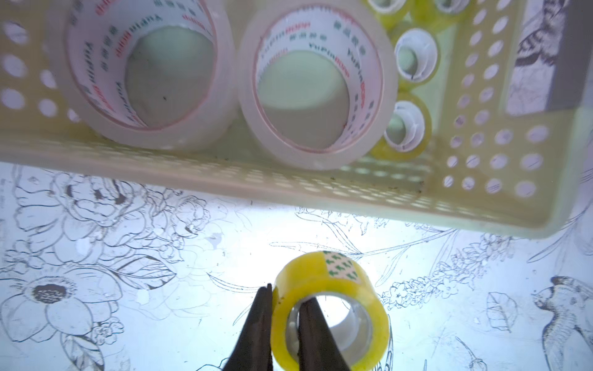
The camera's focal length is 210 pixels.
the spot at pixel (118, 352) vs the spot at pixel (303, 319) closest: The spot at pixel (303, 319)
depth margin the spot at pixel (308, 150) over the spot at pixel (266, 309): 5.4 centimetres
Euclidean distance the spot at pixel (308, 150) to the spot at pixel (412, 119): 10.5 centimetres
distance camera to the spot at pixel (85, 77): 11.9 centimetres
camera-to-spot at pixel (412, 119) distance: 16.9 centimetres
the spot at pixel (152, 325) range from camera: 16.9 centimetres
